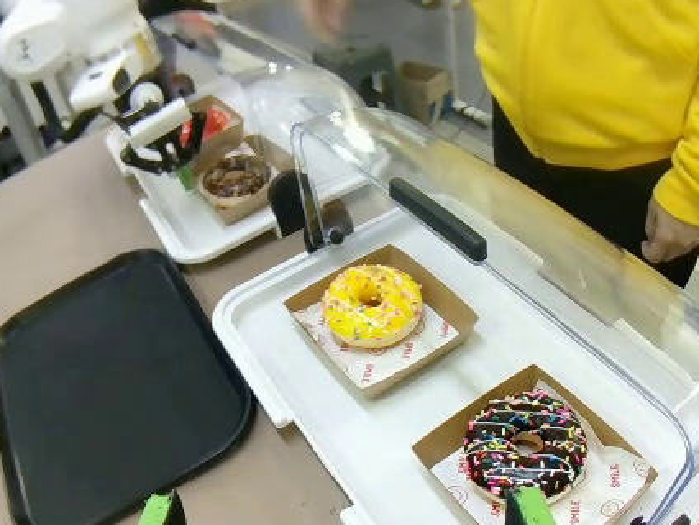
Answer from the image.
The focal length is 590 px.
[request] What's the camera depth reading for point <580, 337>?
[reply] About 12 in
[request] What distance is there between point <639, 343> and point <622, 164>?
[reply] About 15 in
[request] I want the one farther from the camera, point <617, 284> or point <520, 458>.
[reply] Point <520, 458>
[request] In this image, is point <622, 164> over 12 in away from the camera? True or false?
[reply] True
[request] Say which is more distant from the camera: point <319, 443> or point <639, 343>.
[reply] Point <319, 443>
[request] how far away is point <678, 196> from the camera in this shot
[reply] About 21 in
